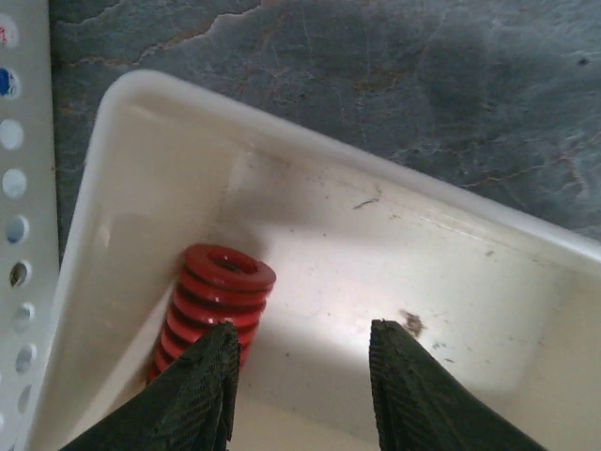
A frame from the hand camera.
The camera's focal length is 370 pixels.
Q: If you measured straight from the spot at x=453, y=275 to the spot at x=400, y=397 with a ruler, what would you get?
A: 6.9 centimeters
Q: From the camera's point of view, is the spot at x=385, y=92 or the spot at x=400, y=397 farther away?
A: the spot at x=385, y=92
Q: Checking: how far is the large spring at x=214, y=304 from the spot at x=385, y=92?
A: 9.0 centimeters
Q: Seen from the camera, which is farther off, the spot at x=453, y=275 or the large spring at x=214, y=304?
A: the spot at x=453, y=275
